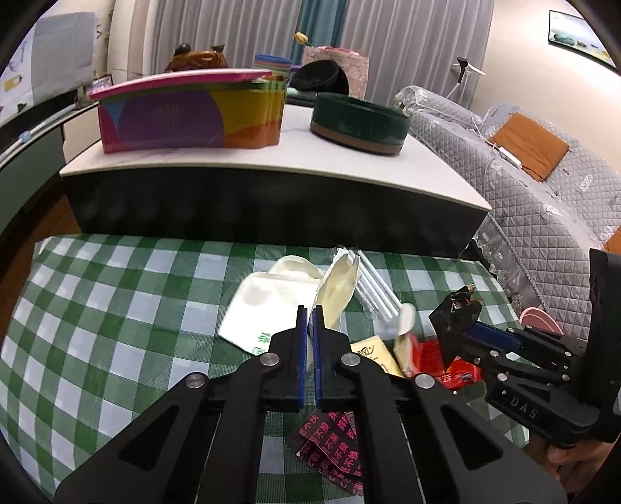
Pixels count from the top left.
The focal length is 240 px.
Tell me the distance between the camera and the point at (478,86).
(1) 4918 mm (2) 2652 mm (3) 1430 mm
3
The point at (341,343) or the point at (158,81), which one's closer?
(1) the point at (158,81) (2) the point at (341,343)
2
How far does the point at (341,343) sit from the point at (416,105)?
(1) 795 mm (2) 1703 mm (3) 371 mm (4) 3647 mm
2
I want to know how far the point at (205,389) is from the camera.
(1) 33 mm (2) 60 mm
2
